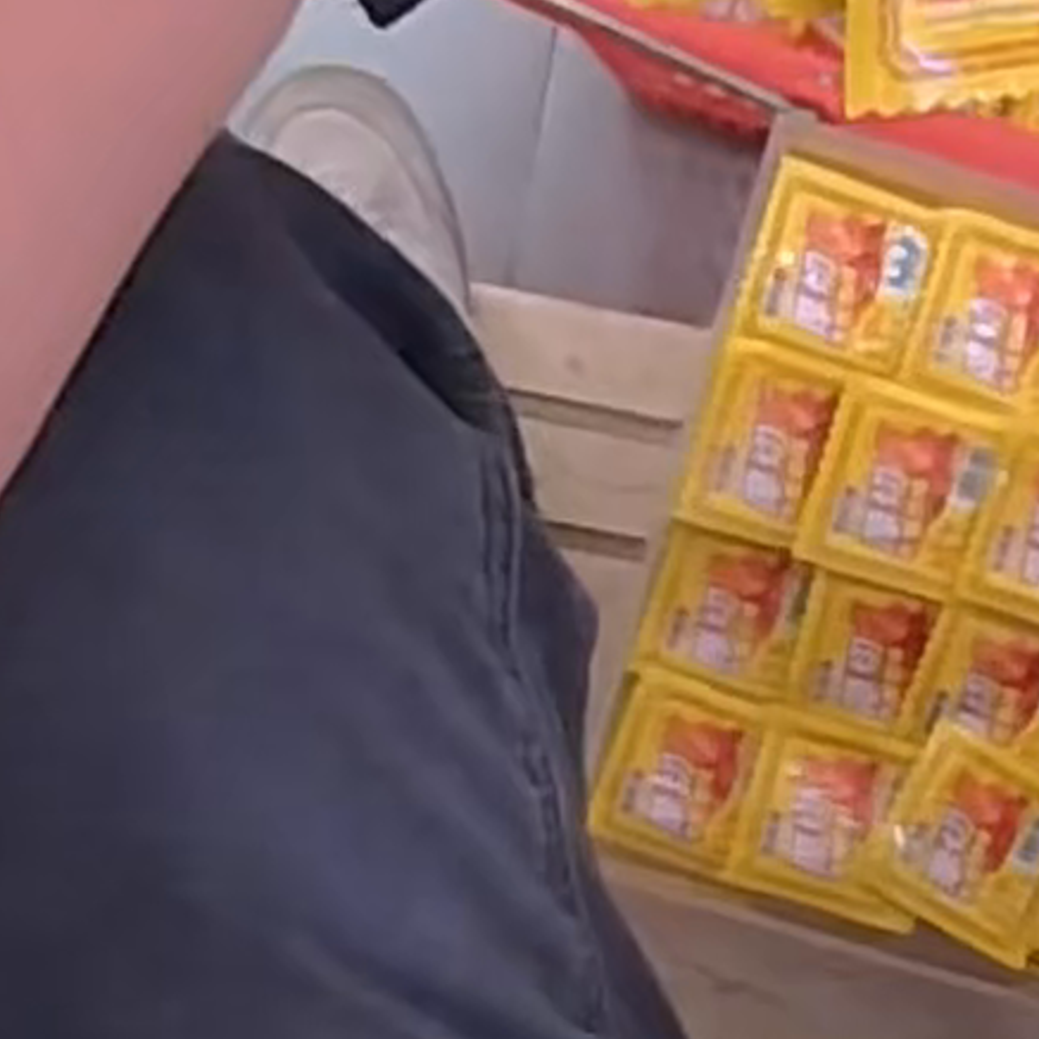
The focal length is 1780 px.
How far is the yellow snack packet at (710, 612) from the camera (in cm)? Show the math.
Edge pixels: (646, 594), (796, 636)
Actual size ≈ 5.7 cm
Size in pixels = √((796 - 646)² + (636 - 594)²) = 156 px
Depth = focal length × actual size / size in pixels = 1780 × 5.7 / 156 = 65.0 cm
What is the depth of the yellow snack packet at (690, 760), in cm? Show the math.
Edge pixels: (701, 684), (646, 864)
Actual size ≈ 6.9 cm
Size in pixels = √((701 - 646)² + (864 - 684)²) = 188 px
Depth = focal length × actual size / size in pixels = 1780 × 6.9 / 188 = 65.3 cm
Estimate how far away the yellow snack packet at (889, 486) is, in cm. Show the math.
Edge pixels: (932, 396), (872, 579)
Actual size ≈ 6.9 cm
Size in pixels = √((932 - 872)² + (579 - 396)²) = 193 px
Depth = focal length × actual size / size in pixels = 1780 × 6.9 / 193 = 63.6 cm
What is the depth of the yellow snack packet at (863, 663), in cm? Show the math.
Edge pixels: (875, 586), (840, 723)
Actual size ≈ 5.2 cm
Size in pixels = √((875 - 840)² + (723 - 586)²) = 141 px
Depth = focal length × actual size / size in pixels = 1780 × 5.2 / 141 = 65.6 cm
